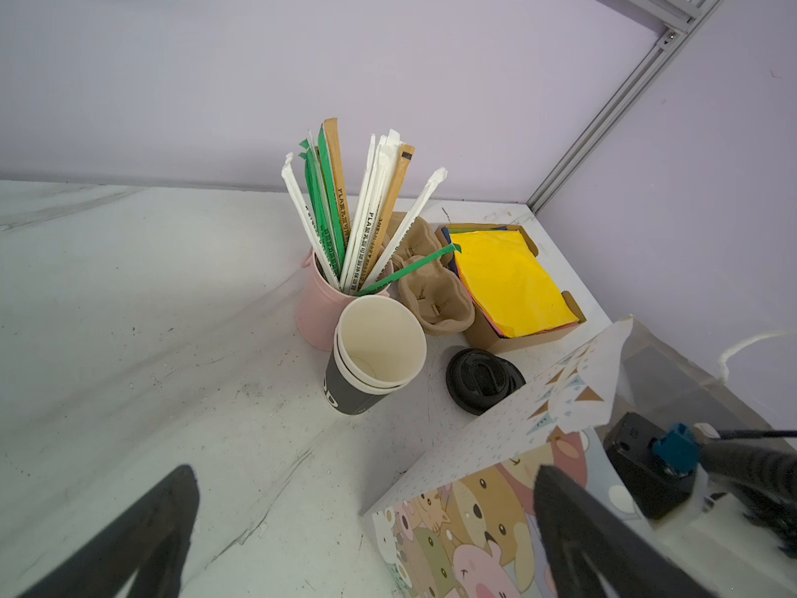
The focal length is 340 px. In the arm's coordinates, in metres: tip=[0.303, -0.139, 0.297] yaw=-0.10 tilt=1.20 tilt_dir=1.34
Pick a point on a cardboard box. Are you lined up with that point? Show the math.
Cardboard box: pixel (484, 339)
Spot straight below the gripper: (268, 564)
Gap right in the image ≈ 0.255 m
Gap up in the image ≈ 0.248 m
Image right, in the arm's axes = (cos(yaw), sin(yaw)) = (cos(-0.10), sin(-0.10)) = (0.995, -0.100)
Image up, in the arm's axes = (-sin(yaw), cos(yaw)) = (0.100, 0.995)
Move = gap right × image right + gap up × image up = 0.255 × (0.995, -0.100) + 0.248 × (0.100, 0.995) = (0.279, 0.221) m
Goal = tip + move = (0.303, -0.139) + (0.279, 0.221) = (0.582, 0.082) m
Distance to move = √(0.279² + 0.221²) = 0.356 m
Lined up (within 0.02 m)? 0.356 ≥ 0.02, so no
